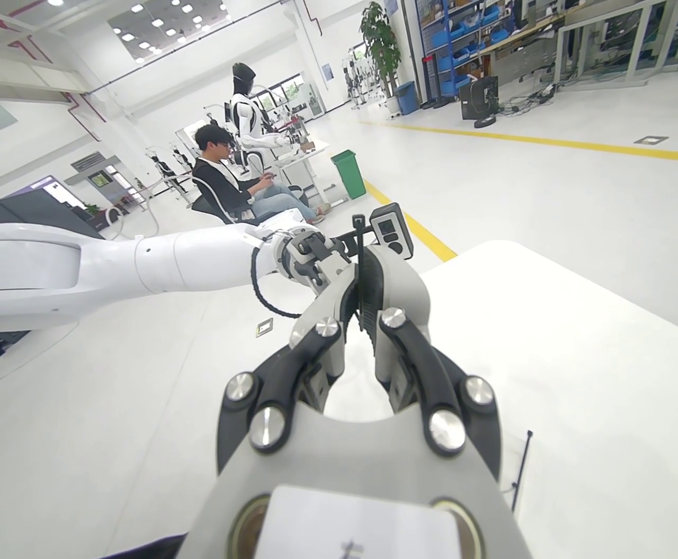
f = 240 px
From the camera's point of view, is the point at (474, 118) or the point at (382, 29) farther away? Answer: The point at (382, 29)
From the camera's point of view, is the point at (246, 395) or the point at (241, 209) farther away? Answer: The point at (241, 209)
From the camera's point of view, is the point at (247, 395) or the point at (587, 69) farther away? Answer: The point at (587, 69)
Work out how far the point at (545, 70) is from the camera's viewpoint. A rough figure will do. Answer: 3.3 meters
